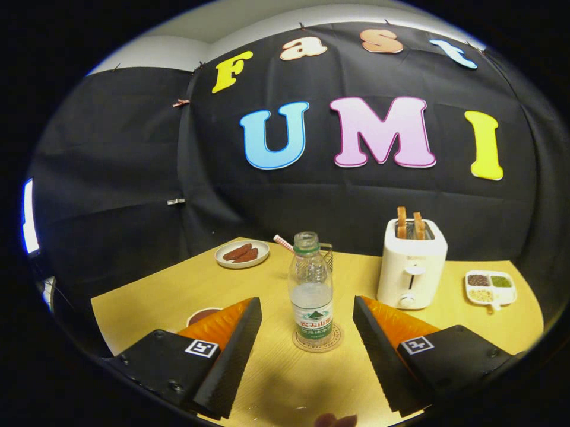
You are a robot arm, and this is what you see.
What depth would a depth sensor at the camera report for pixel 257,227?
Approximately 86.4 cm.
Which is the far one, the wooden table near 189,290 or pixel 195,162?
Pixel 195,162 is more distant.
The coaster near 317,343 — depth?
The camera is 21.5 cm from the coaster near 317,343.
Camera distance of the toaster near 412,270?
Maybe 23.4 cm.
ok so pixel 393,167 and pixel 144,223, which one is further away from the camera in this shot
Pixel 144,223 is the more distant one.
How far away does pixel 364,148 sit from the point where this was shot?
55.1 cm.
